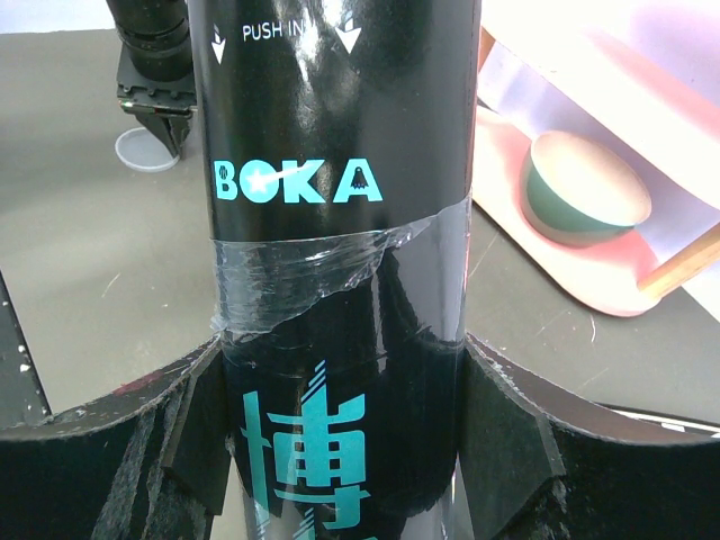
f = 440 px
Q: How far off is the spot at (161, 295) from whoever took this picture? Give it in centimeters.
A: 38.8 centimeters
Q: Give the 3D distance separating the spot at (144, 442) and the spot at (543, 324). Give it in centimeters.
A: 48.5 centimeters
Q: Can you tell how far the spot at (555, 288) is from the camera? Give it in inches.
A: 20.8 inches
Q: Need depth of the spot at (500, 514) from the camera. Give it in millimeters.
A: 92 millimeters
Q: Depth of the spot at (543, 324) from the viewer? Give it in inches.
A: 19.3 inches
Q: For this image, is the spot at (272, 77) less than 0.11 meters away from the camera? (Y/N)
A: Y
